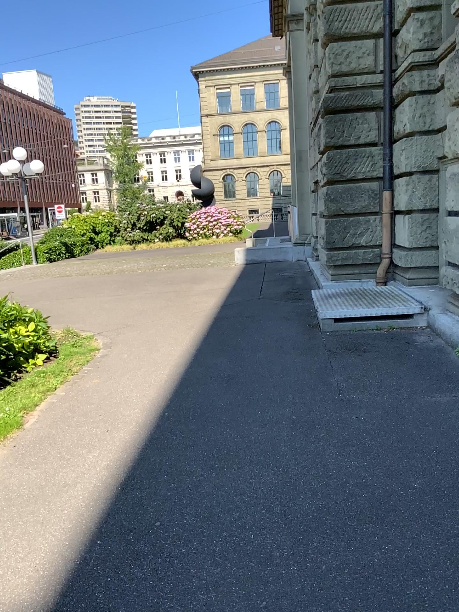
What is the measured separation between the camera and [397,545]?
213 centimetres

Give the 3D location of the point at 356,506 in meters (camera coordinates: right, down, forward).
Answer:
(0.61, 0.99, 2.41)

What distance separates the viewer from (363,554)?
209 cm

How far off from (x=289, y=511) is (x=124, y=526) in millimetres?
784

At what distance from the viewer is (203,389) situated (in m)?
4.06

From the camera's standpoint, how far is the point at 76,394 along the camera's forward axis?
13.7ft

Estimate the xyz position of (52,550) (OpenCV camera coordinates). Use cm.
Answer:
(-79, 112, 227)

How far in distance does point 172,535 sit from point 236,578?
0.41 meters

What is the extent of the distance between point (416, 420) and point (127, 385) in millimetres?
2301

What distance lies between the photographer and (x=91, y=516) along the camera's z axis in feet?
8.21

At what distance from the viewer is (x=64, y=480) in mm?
2861

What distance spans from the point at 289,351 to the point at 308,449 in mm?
1887

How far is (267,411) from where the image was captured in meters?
3.57

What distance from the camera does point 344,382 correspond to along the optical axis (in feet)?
13.0

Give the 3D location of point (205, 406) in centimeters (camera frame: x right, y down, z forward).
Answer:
(-17, 79, 373)

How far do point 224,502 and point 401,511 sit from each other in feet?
2.75

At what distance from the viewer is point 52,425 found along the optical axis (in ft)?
11.8
